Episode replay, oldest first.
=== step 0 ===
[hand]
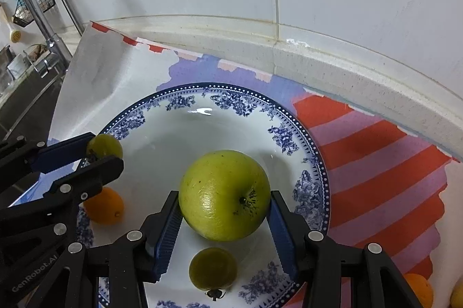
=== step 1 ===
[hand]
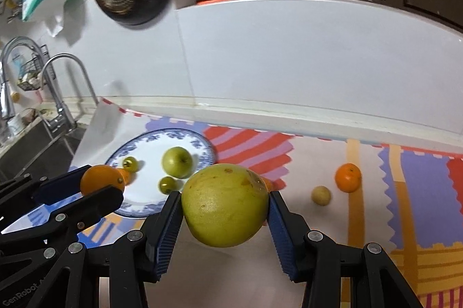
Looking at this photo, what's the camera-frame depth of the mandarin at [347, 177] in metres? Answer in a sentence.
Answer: It's roughly 0.25m from the lens.
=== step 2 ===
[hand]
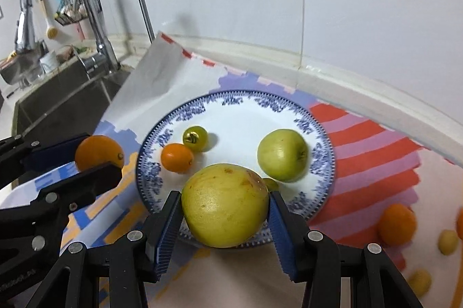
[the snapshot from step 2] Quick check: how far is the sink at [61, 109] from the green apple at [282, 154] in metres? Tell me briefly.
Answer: Close to 0.55m.
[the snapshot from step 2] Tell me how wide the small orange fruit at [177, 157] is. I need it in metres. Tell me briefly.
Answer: Around 0.03m, I'd say.
